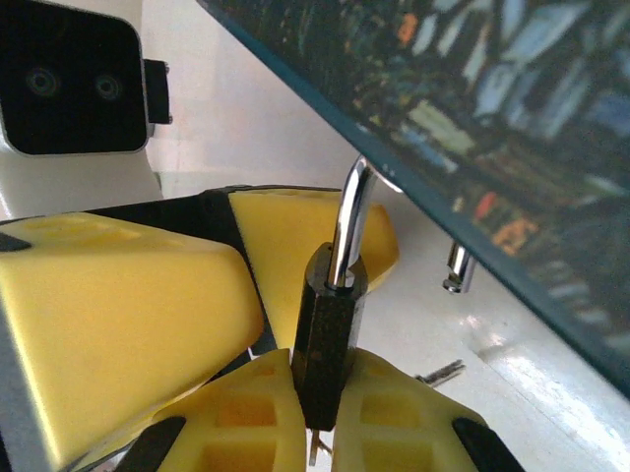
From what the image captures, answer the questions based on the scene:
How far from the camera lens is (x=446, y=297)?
0.13m

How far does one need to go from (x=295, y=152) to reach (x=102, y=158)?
0.10 metres

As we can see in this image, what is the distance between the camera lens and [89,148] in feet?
0.41

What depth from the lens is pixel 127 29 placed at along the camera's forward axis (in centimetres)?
12.7

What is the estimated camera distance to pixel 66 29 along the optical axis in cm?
11.4

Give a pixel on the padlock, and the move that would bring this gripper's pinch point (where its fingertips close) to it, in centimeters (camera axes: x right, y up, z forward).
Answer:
[327, 325], offset (0.1, 1.7, -2.2)

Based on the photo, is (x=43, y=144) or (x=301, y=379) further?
(x=43, y=144)

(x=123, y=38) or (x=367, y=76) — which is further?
(x=123, y=38)

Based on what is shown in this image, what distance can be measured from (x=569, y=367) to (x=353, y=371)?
0.06 metres

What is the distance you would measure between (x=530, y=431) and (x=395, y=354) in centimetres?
5.3

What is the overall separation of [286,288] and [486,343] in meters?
0.06

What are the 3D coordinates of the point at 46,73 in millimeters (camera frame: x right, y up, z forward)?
(-78, 48, 113)

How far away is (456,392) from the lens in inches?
5.11

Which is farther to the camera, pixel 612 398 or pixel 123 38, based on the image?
pixel 123 38

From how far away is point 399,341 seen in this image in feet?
0.49

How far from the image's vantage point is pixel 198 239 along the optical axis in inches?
2.72

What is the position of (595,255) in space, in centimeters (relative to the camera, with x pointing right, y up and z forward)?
(2.3, -0.2, 3.1)

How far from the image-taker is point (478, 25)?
0.04 metres
